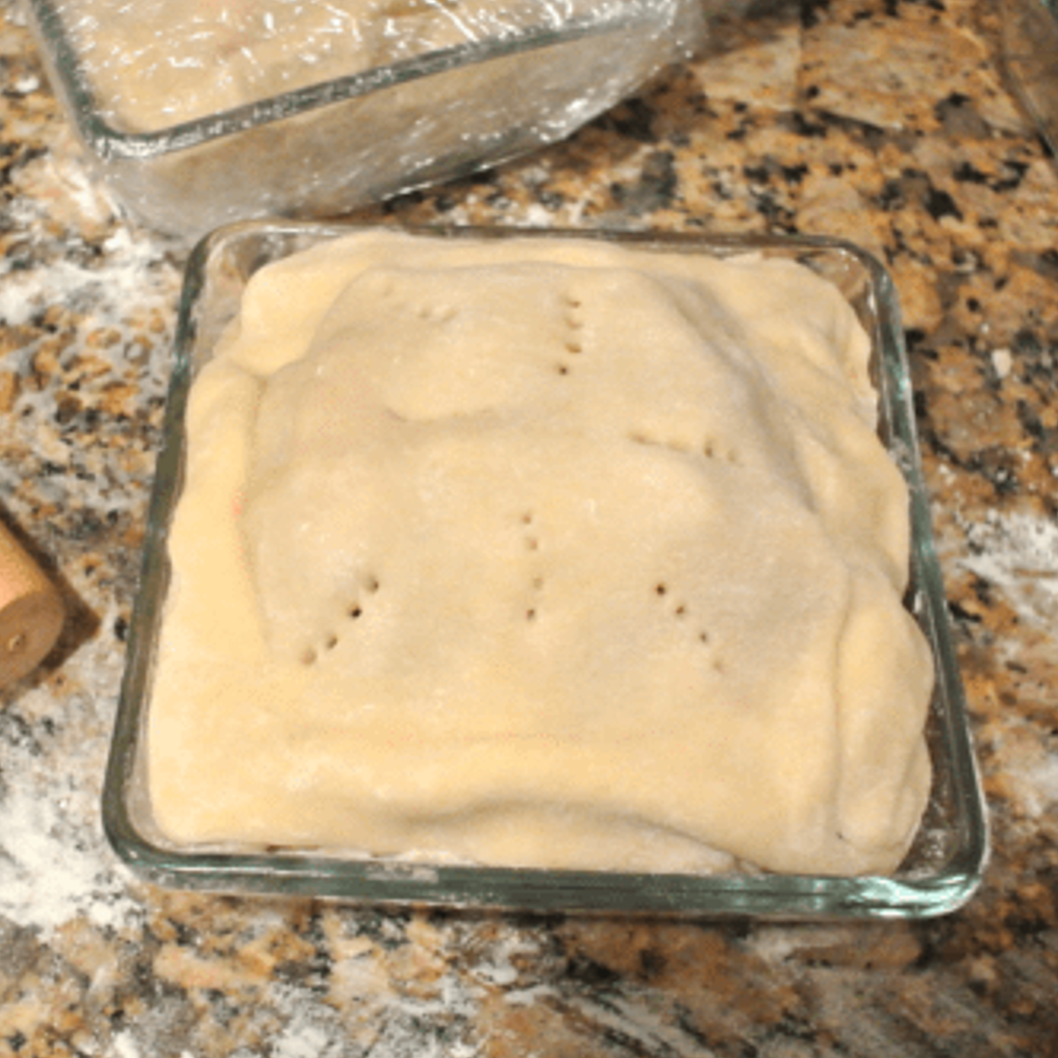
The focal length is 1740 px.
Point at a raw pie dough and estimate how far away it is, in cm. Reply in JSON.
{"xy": [541, 570], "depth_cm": 46.6}
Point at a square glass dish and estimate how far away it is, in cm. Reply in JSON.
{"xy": [554, 891], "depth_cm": 44.5}
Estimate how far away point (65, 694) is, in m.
0.560
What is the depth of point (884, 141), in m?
0.685
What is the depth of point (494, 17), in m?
0.620
